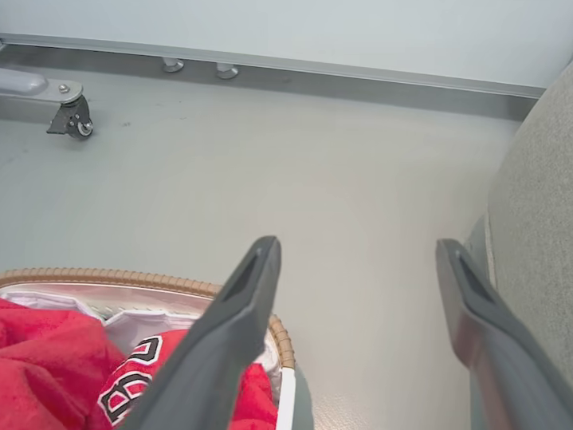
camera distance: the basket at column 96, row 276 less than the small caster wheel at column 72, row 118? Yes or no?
yes

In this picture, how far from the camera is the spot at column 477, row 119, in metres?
That's 0.613 metres.

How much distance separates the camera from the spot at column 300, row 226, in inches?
It's about 20.7 inches away.

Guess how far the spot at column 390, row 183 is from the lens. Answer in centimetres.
I'd estimate 55.2 centimetres.

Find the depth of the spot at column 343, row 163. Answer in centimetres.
Close to 58.2 centimetres.

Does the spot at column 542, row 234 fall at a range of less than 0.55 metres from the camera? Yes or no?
yes

